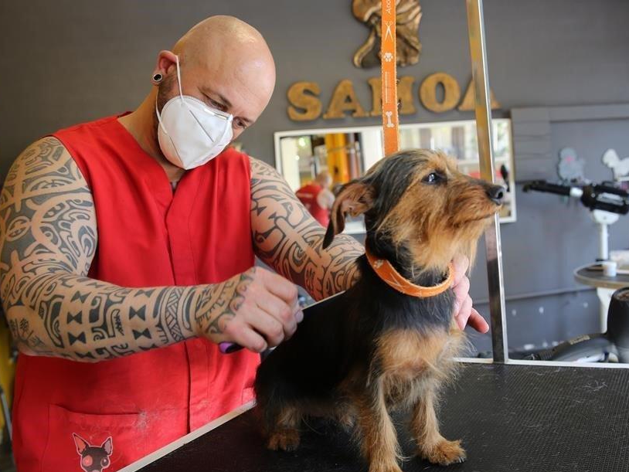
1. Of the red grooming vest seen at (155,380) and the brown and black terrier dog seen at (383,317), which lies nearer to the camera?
Closer: the brown and black terrier dog
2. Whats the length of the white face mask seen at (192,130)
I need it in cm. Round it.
Roughly 17 cm at its longest.
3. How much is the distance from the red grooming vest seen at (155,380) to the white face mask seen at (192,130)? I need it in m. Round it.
Straight line: 0.39 m.
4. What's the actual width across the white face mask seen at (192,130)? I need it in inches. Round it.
Something like 5 in.
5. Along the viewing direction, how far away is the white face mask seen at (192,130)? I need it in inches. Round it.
Approximately 49 in.
